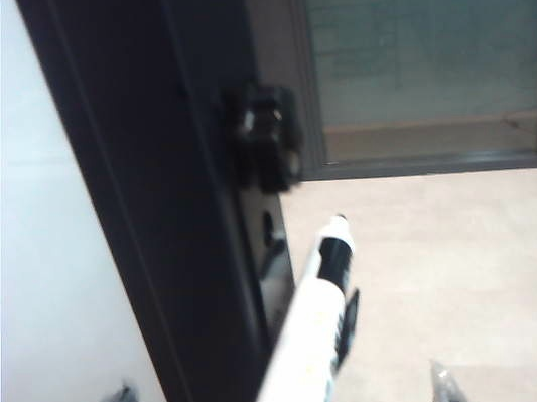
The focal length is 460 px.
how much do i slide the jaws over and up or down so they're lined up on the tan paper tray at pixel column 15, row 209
I can't see the tan paper tray here.
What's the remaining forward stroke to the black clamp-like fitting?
Approx. 0.020 m
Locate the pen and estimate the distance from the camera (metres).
column 304, row 356, 0.100 m
